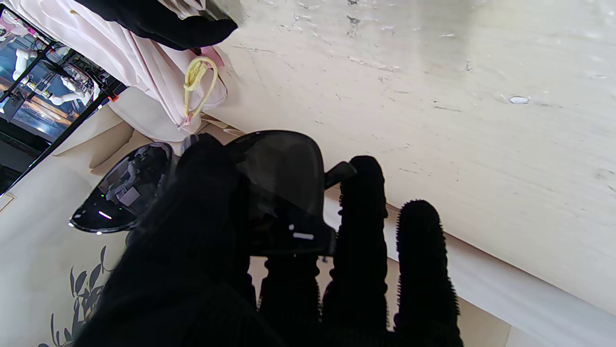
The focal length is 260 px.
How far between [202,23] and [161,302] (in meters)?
0.276

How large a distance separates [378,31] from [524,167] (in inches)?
6.06

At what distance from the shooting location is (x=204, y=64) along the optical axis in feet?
1.173

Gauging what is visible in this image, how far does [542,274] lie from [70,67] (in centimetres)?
379.9

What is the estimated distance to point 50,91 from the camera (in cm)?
273.2

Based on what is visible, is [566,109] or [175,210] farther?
[566,109]

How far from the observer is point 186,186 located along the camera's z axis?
0.074m

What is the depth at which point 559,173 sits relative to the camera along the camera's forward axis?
0.608ft

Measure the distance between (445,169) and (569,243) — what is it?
0.129m

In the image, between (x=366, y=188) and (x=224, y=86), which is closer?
(x=366, y=188)

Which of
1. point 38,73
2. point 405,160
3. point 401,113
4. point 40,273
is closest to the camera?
point 401,113

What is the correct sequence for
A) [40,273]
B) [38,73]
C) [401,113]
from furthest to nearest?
[38,73]
[40,273]
[401,113]

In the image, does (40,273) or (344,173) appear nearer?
(344,173)

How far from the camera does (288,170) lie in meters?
0.109

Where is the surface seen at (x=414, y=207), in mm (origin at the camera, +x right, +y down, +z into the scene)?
(47, 11, 104)

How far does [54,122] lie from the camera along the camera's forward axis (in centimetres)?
301.6

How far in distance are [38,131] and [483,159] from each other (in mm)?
4171

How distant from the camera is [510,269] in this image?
1.174 ft

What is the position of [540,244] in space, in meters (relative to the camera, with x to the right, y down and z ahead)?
(0.262, 0.070, 0.276)

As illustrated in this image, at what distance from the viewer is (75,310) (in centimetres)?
54.3

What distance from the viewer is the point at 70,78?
9.209 feet

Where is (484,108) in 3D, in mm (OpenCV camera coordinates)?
(130, -48, 178)

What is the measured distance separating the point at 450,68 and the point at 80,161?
0.930 meters
